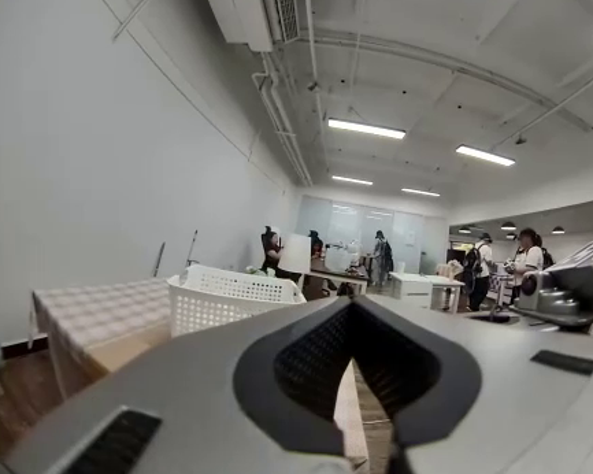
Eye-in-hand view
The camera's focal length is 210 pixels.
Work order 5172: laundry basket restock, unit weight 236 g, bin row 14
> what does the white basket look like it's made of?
Perforated white plastic
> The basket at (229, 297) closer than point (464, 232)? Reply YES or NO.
YES
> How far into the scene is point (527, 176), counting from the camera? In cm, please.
244 cm
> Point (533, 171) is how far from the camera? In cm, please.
228 cm
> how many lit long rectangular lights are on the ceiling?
There are four lit rectangular lights on the ceiling.
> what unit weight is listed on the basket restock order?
The listed unit weight is 236 g.
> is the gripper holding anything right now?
No, the gripper's jaws look empty.
